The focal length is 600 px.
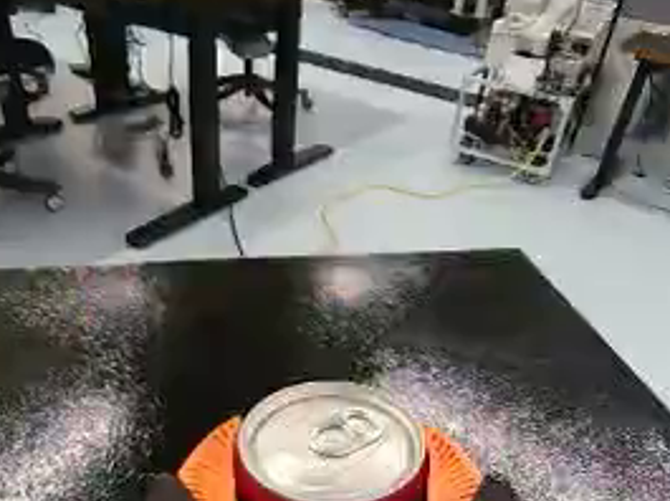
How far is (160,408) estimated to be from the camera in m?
0.358

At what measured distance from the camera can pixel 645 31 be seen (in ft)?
10.279

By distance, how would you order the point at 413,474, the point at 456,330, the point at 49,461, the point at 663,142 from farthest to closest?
the point at 663,142 → the point at 456,330 → the point at 49,461 → the point at 413,474

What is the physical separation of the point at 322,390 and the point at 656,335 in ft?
6.762

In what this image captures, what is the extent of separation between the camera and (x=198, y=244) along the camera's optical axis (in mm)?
2099

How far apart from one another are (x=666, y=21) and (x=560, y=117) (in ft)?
2.645

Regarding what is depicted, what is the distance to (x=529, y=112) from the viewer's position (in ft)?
9.498

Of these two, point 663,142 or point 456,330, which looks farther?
point 663,142

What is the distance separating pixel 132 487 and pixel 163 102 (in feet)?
10.741

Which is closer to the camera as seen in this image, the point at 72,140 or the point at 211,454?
the point at 211,454

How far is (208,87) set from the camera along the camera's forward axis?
208.8 centimetres

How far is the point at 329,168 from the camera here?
9.307ft

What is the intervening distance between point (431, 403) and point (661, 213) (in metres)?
2.840

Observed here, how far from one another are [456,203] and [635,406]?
2.313 m

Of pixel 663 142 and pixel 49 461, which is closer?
pixel 49 461

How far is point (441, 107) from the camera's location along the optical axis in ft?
12.748

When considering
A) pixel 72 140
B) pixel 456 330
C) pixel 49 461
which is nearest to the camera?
pixel 49 461

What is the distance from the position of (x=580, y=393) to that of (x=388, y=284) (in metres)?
0.176

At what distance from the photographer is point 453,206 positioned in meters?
2.649

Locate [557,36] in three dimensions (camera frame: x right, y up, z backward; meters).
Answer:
(0.996, 0.932, -2.898)

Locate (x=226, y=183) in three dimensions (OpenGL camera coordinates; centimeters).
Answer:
(-44.4, 25.8, -254.4)

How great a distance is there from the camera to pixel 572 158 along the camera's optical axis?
11.047 ft

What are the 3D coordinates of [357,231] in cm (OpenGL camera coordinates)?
(8.7, 6.0, -233.8)
